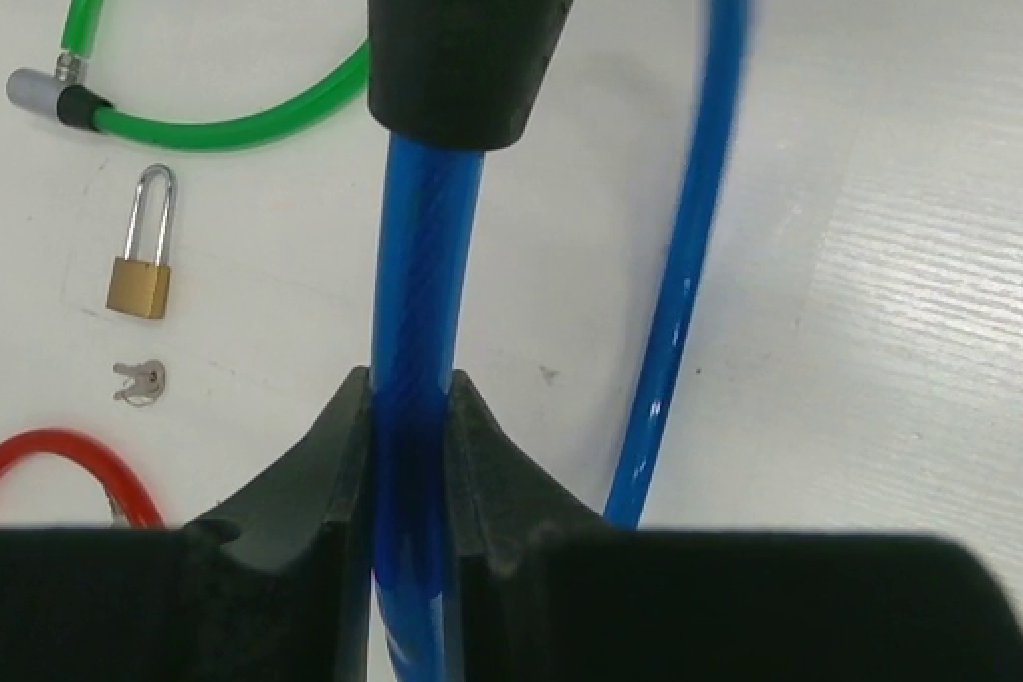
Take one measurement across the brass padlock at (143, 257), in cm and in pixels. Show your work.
Real size ≈ 7.4 cm
Opposite edges: (134, 316), (159, 166)
Apparent size = √((159 - 134)² + (316 - 166)²) = 152 px
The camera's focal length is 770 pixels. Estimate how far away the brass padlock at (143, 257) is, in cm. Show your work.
Depth = focal length · real size / apparent size = 770 · 7.4 / 152 = 37.5 cm
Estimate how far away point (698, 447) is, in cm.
25.9
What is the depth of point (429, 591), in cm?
12.0
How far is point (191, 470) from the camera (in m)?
0.359
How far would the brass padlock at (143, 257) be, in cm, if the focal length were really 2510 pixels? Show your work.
Depth = focal length · real size / apparent size = 2510 · 7.4 / 152 = 122.2 cm
